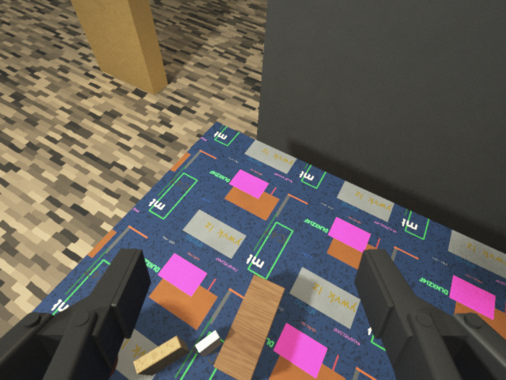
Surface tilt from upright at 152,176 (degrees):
90 degrees
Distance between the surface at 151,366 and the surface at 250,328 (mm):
101 mm
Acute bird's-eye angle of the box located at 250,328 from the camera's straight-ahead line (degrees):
20 degrees
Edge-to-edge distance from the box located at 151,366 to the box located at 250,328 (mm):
34 mm
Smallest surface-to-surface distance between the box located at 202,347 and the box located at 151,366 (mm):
13 mm
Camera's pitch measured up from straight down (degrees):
34 degrees
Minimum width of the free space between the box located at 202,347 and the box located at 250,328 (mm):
5 mm
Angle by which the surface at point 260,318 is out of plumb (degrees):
90 degrees
